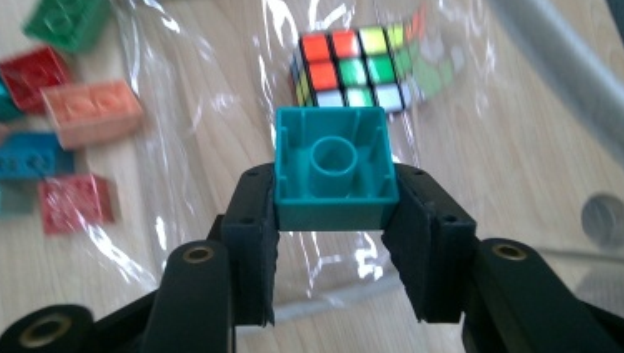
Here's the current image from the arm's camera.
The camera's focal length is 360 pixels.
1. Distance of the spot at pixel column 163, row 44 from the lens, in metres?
0.251 m
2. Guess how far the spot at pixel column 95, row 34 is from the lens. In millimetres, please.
234 mm
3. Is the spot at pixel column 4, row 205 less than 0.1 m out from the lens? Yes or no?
no
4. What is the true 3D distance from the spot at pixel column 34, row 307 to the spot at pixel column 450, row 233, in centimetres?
25.0 cm
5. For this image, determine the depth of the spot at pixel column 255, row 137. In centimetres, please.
25.4 cm
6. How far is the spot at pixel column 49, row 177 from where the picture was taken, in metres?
0.205 m
